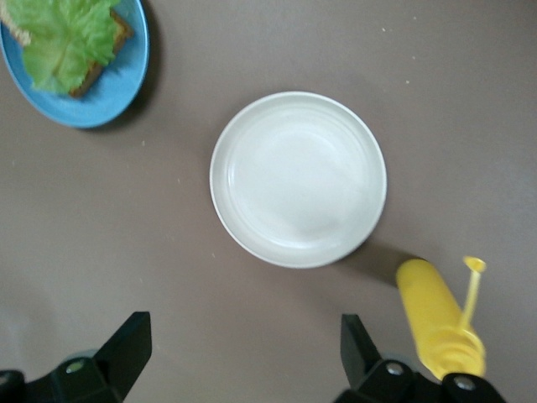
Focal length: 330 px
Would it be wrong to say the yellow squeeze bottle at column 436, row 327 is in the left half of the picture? Yes
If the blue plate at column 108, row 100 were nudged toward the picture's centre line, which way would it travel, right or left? Right
